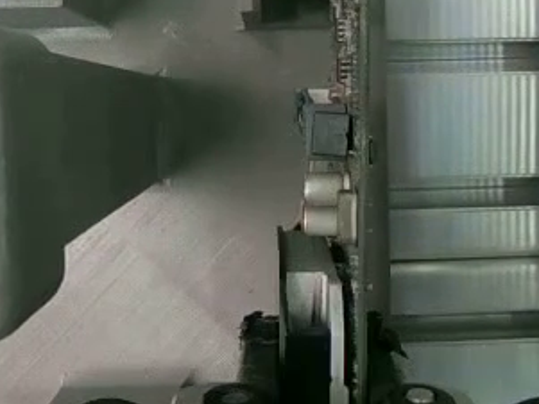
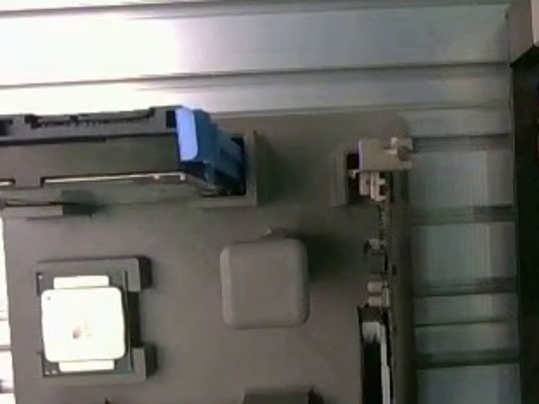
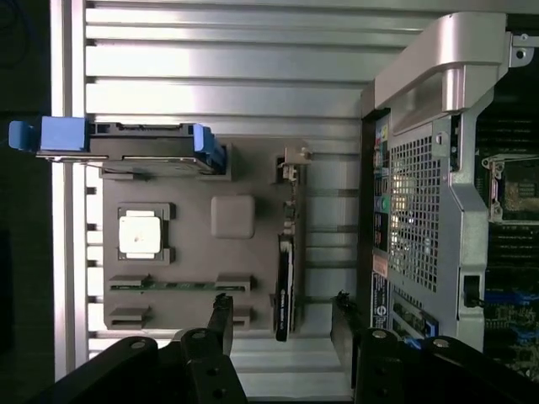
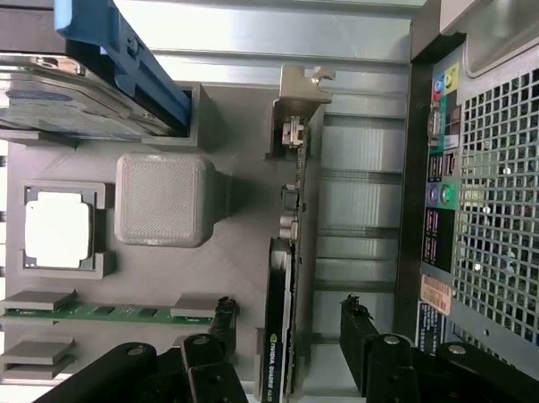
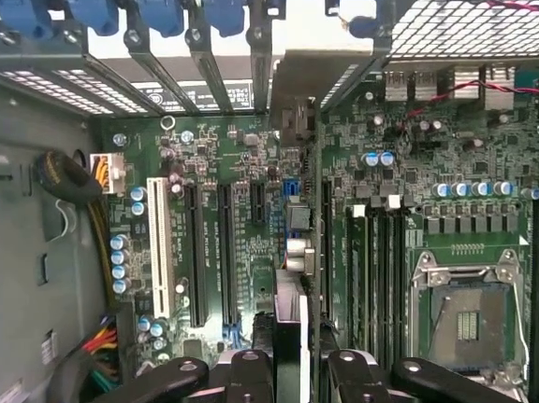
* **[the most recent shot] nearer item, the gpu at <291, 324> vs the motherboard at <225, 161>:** The gpu.
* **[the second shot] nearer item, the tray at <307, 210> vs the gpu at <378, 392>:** The gpu.
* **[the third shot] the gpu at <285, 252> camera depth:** 28.5 cm.
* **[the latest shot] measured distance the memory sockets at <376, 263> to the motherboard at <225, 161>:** 11.6 cm.
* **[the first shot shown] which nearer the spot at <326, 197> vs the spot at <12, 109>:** The spot at <12, 109>.
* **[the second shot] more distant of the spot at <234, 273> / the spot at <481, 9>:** The spot at <481, 9>.
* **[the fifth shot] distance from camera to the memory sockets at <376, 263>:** 23.6 cm.
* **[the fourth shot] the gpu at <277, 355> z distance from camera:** 17.4 cm.
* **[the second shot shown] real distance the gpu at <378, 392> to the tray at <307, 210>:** 11.4 cm.
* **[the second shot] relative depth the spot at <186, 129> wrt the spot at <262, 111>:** -16.4 cm.
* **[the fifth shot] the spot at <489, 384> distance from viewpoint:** 23.7 cm.
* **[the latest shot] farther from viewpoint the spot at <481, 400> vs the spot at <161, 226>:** The spot at <161, 226>.
